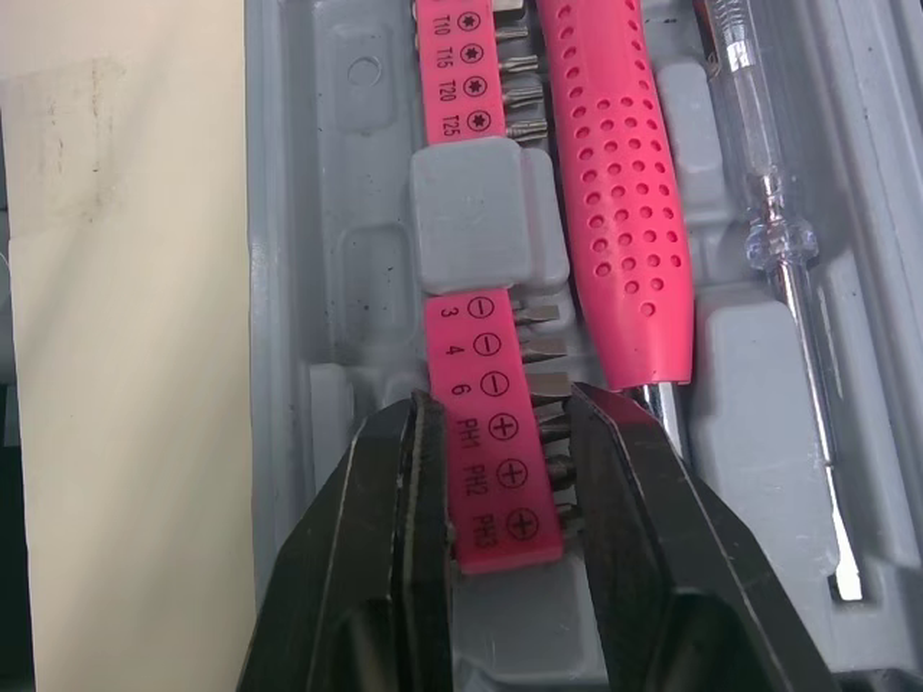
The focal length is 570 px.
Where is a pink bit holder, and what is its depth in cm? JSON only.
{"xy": [483, 434], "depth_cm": 9.4}
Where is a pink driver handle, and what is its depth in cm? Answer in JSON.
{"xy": [613, 216], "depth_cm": 10.3}
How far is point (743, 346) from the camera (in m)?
0.102
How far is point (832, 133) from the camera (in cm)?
10.6
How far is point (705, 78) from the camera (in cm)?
11.7
